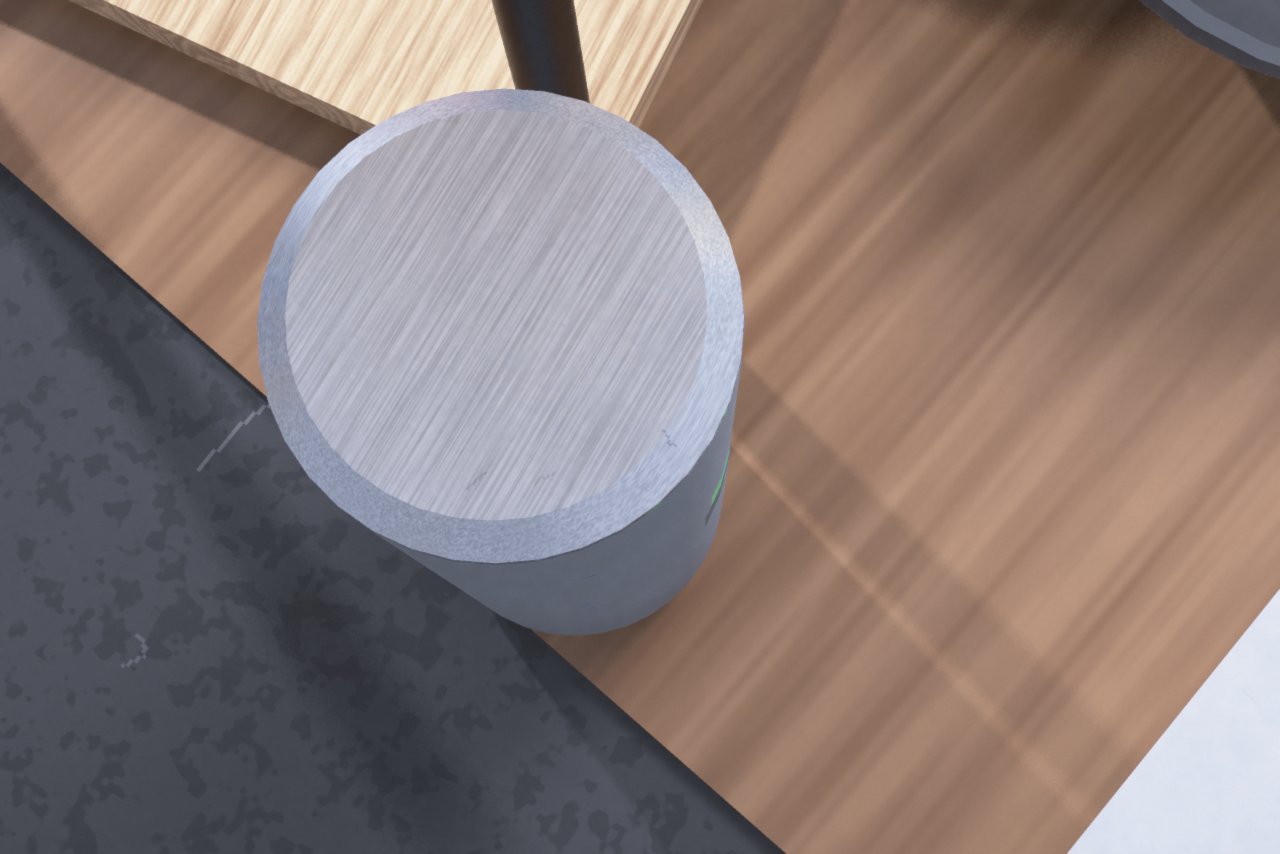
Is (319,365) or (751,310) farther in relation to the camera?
(751,310)

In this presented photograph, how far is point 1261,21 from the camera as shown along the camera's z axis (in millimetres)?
315

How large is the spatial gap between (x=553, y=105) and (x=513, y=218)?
1.4cm

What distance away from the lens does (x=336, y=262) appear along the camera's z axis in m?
0.181

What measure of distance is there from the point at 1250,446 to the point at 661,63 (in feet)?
0.425

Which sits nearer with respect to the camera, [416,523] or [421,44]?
[416,523]

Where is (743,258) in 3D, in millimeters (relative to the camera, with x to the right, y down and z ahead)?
(19, -32, 319)

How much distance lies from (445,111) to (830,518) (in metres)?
0.146

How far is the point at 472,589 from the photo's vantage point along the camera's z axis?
22.5 cm

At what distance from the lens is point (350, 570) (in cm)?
31.2

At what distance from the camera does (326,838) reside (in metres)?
0.303

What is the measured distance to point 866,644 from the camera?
1.000ft

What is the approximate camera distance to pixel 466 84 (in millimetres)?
314

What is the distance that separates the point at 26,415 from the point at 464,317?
170 mm

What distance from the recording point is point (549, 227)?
0.181 metres

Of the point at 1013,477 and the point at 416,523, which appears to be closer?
the point at 416,523

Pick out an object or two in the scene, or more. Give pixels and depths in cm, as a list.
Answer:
- can (513, 353): 17.9 cm

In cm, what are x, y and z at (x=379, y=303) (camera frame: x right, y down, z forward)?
(-2.8, -1.3, 18.0)
